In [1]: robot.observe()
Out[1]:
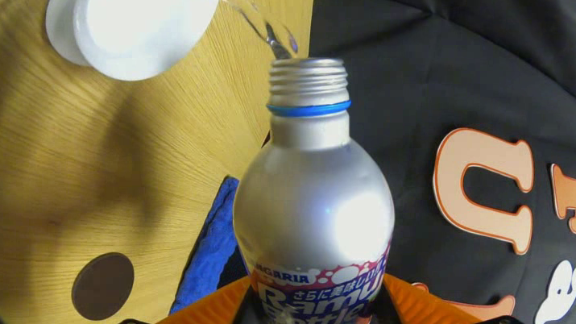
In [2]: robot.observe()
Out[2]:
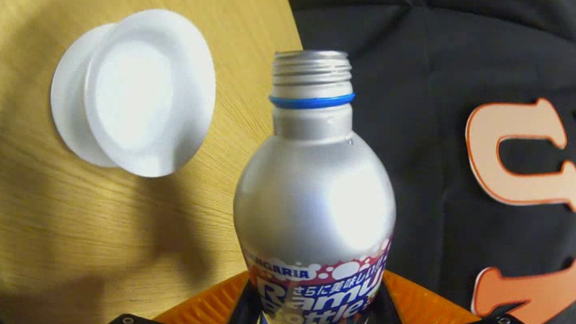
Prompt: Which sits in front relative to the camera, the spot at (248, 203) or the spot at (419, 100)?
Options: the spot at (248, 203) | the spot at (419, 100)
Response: the spot at (248, 203)

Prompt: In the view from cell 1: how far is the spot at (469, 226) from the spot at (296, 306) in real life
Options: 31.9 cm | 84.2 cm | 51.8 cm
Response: 51.8 cm

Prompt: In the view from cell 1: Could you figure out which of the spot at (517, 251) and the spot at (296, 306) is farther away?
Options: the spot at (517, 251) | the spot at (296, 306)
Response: the spot at (517, 251)

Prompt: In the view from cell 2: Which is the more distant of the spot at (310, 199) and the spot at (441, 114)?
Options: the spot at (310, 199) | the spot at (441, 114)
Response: the spot at (441, 114)

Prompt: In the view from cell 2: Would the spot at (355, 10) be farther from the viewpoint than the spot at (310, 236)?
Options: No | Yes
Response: Yes

